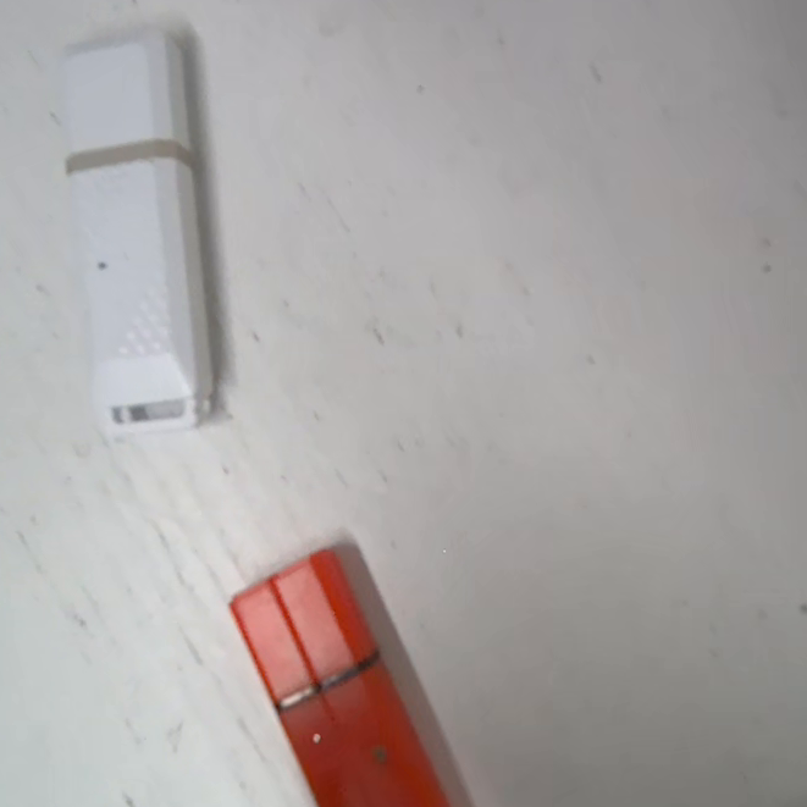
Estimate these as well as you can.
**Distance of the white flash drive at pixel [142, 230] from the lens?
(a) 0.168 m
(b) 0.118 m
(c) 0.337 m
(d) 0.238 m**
b

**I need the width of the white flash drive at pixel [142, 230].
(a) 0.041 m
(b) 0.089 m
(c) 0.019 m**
c

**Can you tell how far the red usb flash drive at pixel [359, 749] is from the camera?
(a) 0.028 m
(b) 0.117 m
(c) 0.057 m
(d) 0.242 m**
b

